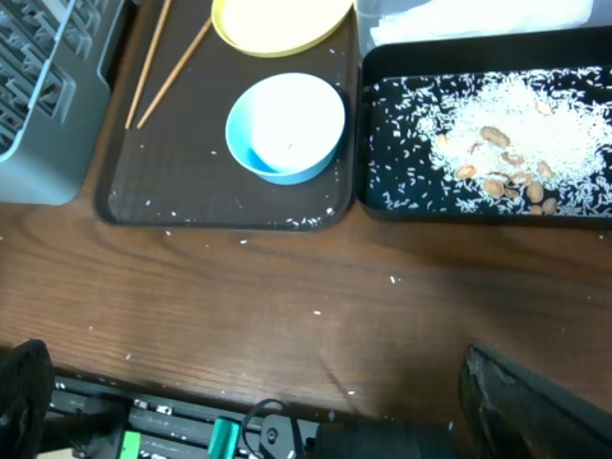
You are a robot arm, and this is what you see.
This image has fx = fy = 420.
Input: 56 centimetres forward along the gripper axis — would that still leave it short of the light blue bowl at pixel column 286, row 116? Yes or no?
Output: No
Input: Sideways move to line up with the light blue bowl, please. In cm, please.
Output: 3.7 centimetres right
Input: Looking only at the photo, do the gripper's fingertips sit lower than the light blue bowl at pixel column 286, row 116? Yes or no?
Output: Yes
